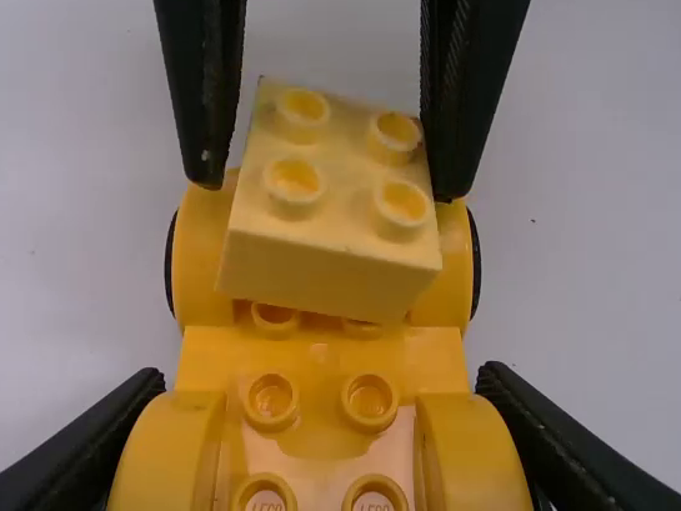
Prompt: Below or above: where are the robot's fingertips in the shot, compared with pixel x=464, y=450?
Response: above

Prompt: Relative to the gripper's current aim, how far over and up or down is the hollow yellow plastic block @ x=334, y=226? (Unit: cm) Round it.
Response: 0 cm to the right, then 4 cm up

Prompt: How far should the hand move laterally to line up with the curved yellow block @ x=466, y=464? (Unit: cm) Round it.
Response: 2 cm to the right

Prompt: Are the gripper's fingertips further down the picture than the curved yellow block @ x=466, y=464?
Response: no

